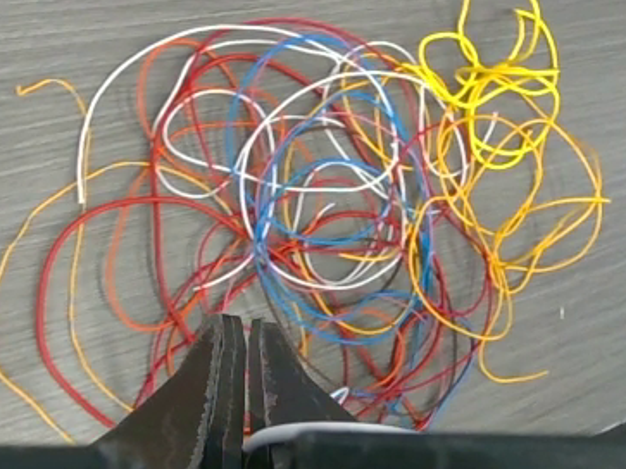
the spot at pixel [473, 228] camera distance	47.1 centimeters
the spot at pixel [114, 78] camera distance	36.0 centimeters
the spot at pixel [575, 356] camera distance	50.8 centimeters
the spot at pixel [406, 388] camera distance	42.3 centimeters
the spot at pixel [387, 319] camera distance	42.9 centimeters
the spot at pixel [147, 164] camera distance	35.9 centimeters
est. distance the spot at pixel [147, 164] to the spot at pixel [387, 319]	17.7 centimeters
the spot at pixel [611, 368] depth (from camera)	52.5 centimeters
